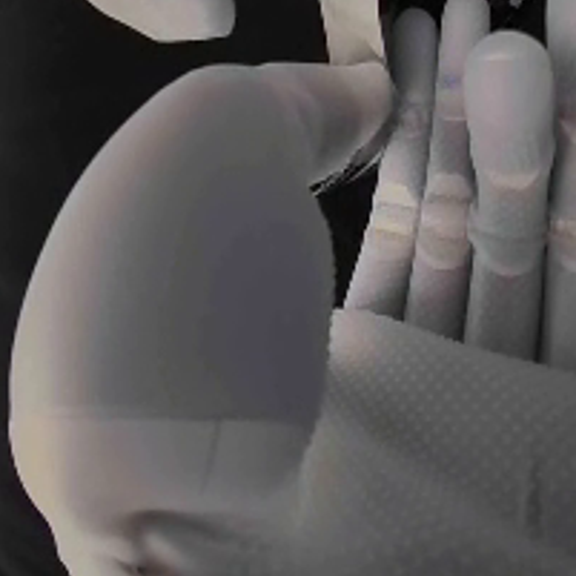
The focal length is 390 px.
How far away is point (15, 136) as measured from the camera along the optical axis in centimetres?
88.1

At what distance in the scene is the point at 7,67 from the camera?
3.073ft

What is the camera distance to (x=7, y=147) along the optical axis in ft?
2.95

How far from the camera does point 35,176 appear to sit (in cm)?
82.7

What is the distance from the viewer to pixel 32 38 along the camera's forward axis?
0.88 meters

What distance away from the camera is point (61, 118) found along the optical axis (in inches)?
31.00
